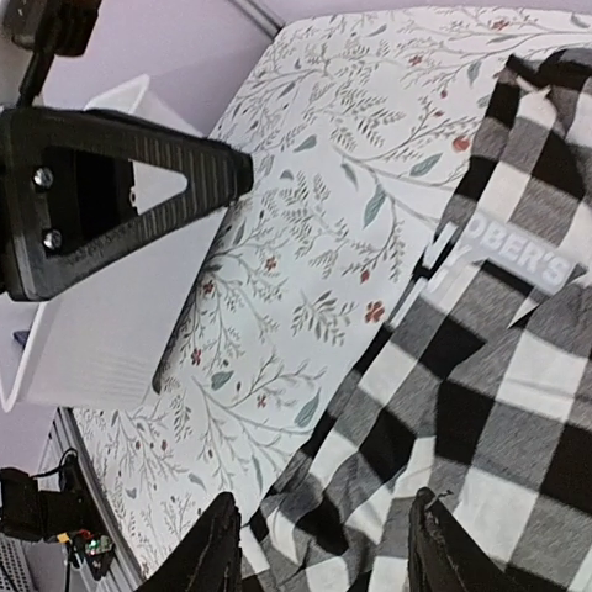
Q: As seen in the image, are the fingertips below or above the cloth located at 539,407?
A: The fingertips appear below the cloth located at 539,407 in the image.
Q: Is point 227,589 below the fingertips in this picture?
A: Yes.
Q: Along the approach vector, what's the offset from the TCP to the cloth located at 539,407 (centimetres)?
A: 8.4 cm.
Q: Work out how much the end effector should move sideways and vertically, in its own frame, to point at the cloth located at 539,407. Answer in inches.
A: Move 4.4 in to the right and 1.8 in down.
